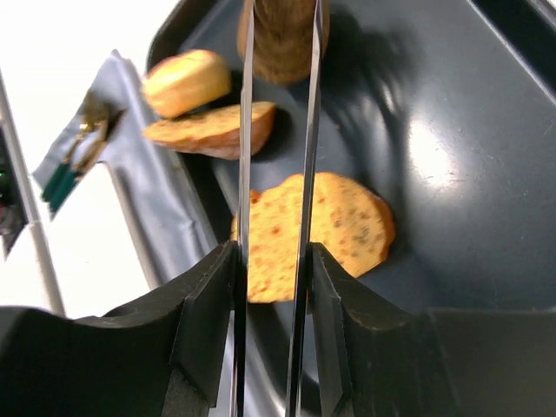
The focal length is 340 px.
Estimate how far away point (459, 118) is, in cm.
19.0
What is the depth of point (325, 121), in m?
0.234
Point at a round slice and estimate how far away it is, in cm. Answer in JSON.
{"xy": [352, 223], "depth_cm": 20.0}
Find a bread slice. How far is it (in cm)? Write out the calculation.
Location: (189, 80)
Endpoints: (145, 99), (226, 64)
Size in pixels = √((226 - 145)² + (99 - 64)²) = 88 px
True size ≈ 6.5 cm
Distance from the camera = focal length × true size / size in pixels = 340 × 6.5 / 88 = 25.1 cm
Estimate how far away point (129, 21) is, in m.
0.364
